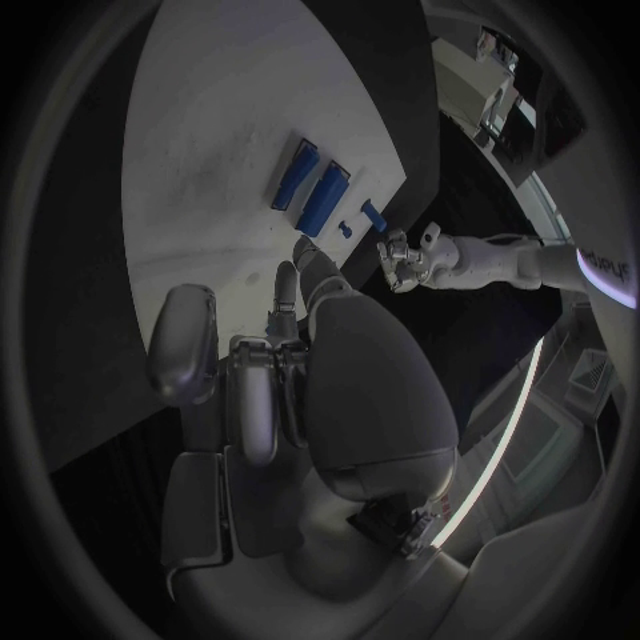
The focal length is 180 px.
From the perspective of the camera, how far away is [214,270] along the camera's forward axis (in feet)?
0.494

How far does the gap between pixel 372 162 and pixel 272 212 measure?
0.499ft

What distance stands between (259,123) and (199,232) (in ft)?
0.274

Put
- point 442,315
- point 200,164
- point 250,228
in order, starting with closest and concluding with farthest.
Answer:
point 200,164 < point 250,228 < point 442,315

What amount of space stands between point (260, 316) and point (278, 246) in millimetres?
130

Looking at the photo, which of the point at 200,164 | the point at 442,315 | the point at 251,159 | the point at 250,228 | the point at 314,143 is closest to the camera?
the point at 200,164

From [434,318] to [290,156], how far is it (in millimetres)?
1002

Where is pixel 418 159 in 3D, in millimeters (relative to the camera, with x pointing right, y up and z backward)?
(205, 257, -270)

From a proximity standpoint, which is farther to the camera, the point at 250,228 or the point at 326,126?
the point at 250,228

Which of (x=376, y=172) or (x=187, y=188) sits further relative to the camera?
(x=376, y=172)

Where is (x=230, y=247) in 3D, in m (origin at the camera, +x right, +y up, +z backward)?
(-0.085, 0.058, -0.161)

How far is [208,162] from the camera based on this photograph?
9.1 centimetres

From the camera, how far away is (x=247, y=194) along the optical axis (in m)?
0.132

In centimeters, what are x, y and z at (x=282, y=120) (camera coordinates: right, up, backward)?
(-2.5, 12.0, -10.2)

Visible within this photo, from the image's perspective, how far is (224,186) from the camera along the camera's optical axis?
11.3 centimetres

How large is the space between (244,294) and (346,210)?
0.172 metres

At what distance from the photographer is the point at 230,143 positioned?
0.092 metres

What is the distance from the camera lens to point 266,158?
11.9cm

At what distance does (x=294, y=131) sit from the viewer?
0.115m

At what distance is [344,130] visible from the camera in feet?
0.462

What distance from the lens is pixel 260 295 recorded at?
254 millimetres

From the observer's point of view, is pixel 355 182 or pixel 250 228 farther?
pixel 355 182

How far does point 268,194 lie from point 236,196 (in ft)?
0.105
